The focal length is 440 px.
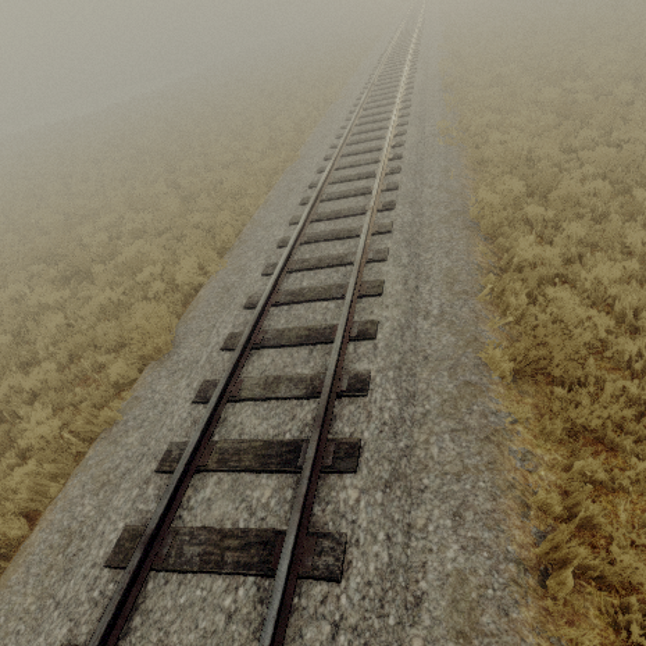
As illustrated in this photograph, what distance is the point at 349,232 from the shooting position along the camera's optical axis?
9192 millimetres

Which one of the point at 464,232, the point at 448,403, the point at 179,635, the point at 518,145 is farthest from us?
the point at 518,145

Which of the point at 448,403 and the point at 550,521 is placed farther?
the point at 448,403

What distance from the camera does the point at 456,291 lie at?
706 centimetres

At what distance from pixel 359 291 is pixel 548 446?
144 inches

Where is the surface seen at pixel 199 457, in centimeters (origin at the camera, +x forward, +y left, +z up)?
(544, 146, -161)

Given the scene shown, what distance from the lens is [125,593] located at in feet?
13.9

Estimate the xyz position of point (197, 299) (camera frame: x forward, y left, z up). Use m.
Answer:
(9.18, 2.51, 0.49)

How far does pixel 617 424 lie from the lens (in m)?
5.11

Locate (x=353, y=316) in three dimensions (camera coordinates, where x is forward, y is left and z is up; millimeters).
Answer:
(6869, -493, 115)

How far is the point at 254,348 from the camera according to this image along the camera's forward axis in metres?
6.94

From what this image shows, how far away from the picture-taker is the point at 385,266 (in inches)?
311

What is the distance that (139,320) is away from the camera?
7794 mm

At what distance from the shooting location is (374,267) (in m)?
7.96

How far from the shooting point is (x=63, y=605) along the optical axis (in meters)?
4.57

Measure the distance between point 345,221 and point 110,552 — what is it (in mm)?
7324

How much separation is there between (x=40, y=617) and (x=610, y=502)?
5.89 metres

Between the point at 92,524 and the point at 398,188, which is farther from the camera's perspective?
the point at 398,188

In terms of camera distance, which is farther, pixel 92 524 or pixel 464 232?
pixel 464 232

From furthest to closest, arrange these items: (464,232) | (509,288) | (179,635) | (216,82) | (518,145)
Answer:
1. (216,82)
2. (518,145)
3. (464,232)
4. (509,288)
5. (179,635)

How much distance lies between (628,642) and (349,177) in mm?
10693

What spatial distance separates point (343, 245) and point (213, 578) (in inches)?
248
